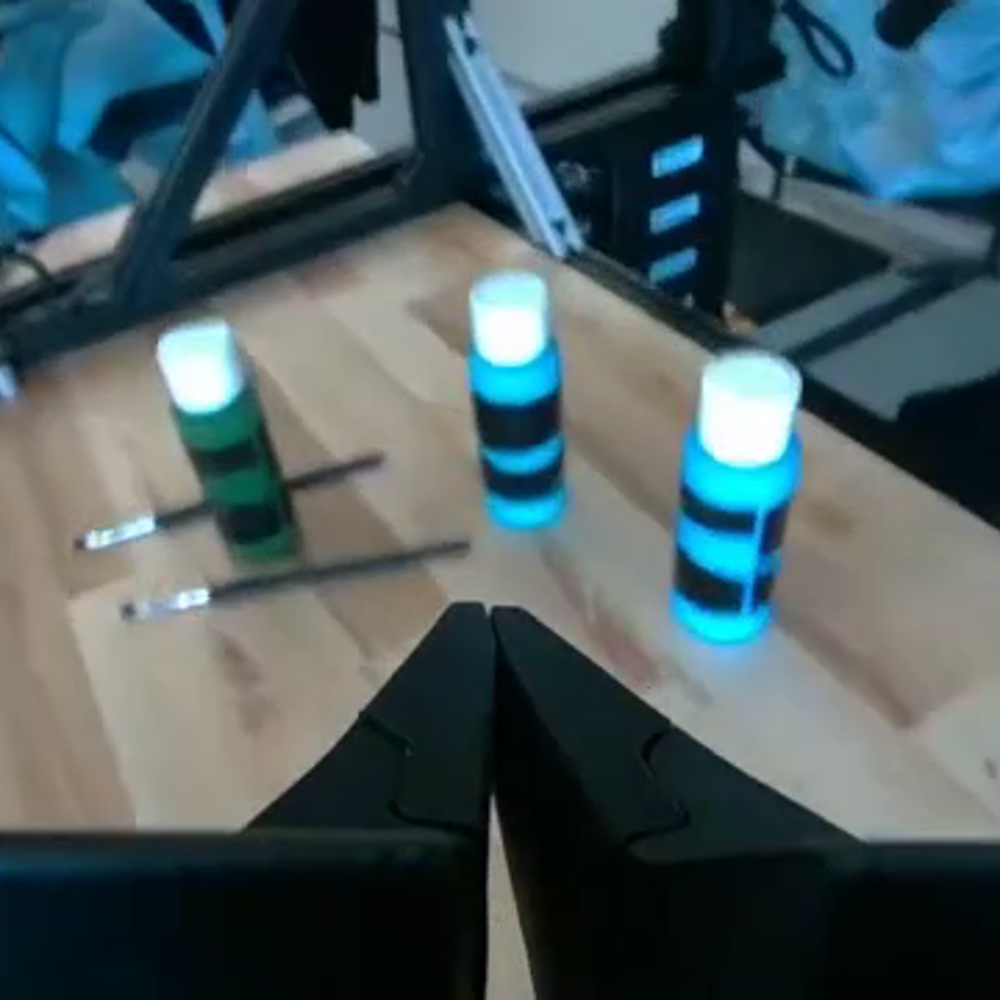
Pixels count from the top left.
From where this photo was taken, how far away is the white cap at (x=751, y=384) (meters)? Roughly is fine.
0.25

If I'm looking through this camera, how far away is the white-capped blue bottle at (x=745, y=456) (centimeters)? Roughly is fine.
26

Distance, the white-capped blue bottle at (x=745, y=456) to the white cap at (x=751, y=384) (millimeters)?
21

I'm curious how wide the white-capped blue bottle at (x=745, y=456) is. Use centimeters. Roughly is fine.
3

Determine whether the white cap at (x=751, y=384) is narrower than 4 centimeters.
Yes

